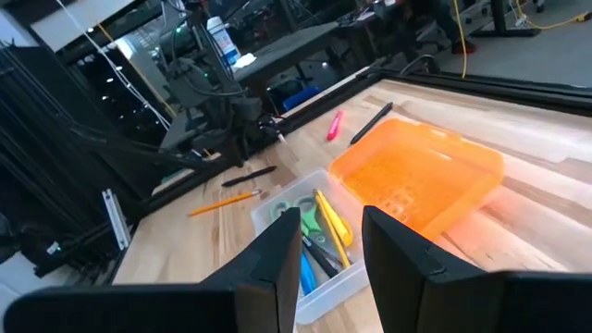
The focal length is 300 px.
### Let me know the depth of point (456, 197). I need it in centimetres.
33 cm

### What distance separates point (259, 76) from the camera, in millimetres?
1039 mm

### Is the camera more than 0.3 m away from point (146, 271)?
yes

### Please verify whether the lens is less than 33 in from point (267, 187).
yes

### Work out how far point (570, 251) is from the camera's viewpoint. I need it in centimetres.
24 cm

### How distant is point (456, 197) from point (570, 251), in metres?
0.11 m

